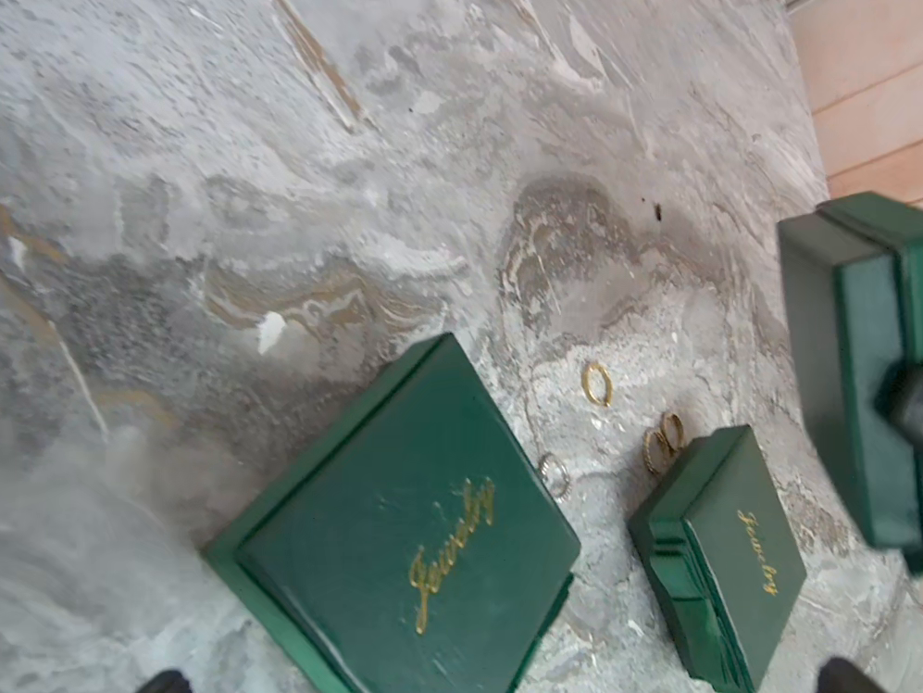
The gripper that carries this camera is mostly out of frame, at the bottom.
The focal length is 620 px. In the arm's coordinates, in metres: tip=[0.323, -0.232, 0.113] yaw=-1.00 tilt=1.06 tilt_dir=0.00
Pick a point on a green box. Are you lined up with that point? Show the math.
Green box: at (400, 560)
Where the gripper would land, going straight down: (289, 658)
Offset right in the image ≈ 0.023 m
Offset up in the image ≈ 0.021 m
Image right, in the arm's axes = (cos(yaw), sin(yaw)) = (cos(-1.00), sin(-1.00)) = (0.540, -0.841)
Image up, in the arm's axes = (-sin(yaw), cos(yaw)) = (0.841, 0.540)
Move = offset right × image right + offset up × image up = 0.023 × (0.540, -0.841) + 0.021 × (0.841, 0.540) = (0.030, -0.008) m
New position = tip + move = (0.323, -0.232) + (0.030, -0.008) = (0.353, -0.240) m
Length of the move = √(0.030² + (-0.008)²) = 0.031 m
Lined up (within 0.02 m)? 0.031 ≥ 0.02, so no
